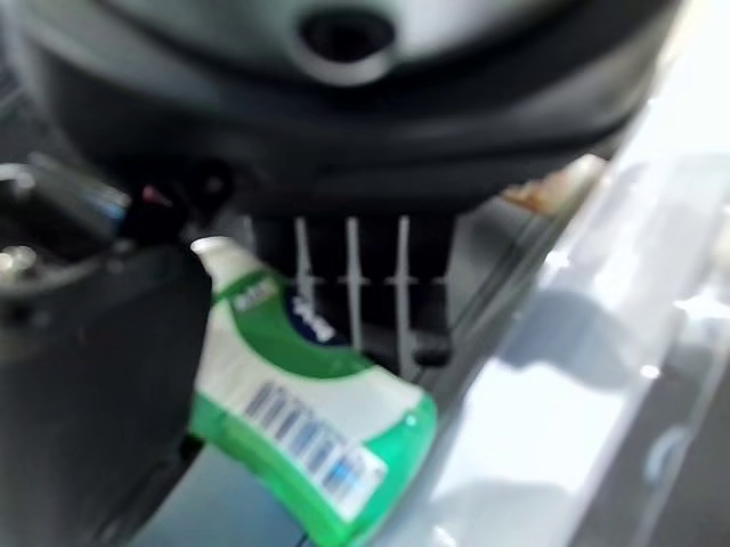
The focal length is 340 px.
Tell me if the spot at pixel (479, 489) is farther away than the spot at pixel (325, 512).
Yes.
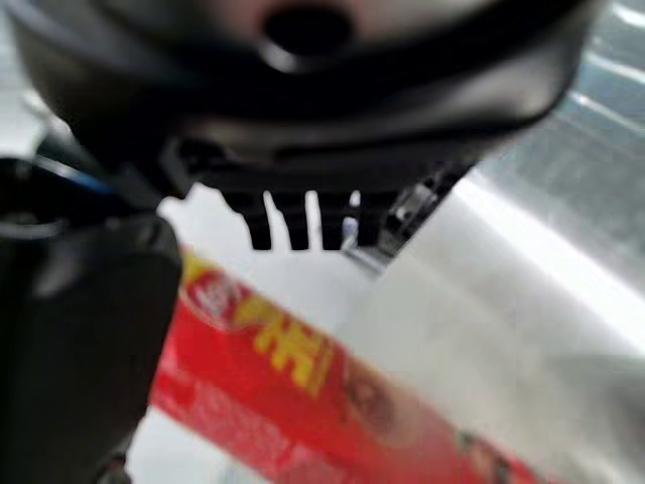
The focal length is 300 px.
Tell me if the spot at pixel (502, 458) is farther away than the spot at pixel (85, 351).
Yes.
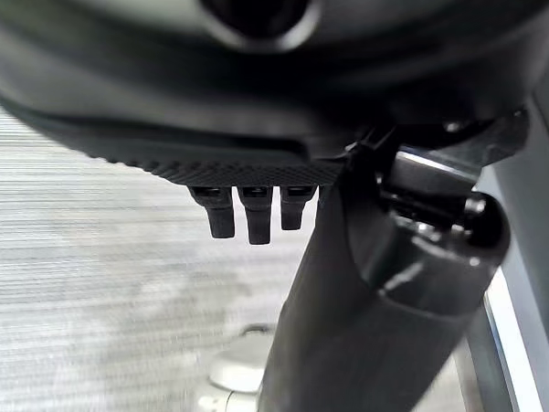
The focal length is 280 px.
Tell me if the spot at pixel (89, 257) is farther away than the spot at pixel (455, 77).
Yes.
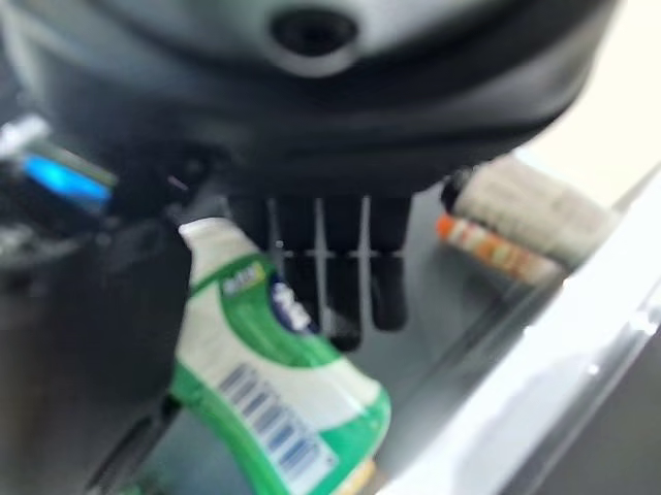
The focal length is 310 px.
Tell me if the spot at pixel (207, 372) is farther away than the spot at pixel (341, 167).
Yes.
